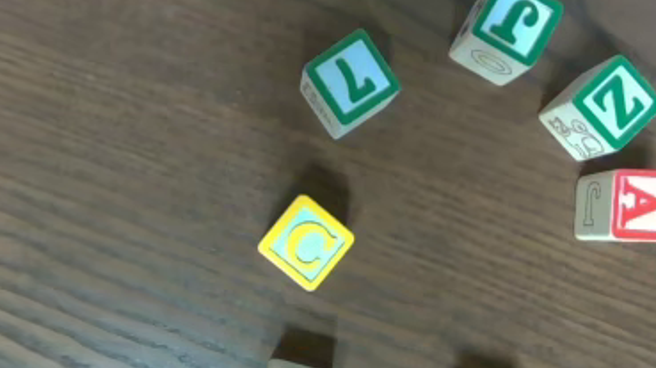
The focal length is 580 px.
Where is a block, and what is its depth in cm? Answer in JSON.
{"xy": [516, 13], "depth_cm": 23.8}
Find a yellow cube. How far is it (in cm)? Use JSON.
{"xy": [306, 242], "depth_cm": 23.8}
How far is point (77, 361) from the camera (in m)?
0.267
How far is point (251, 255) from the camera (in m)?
0.268
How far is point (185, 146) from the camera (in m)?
0.265
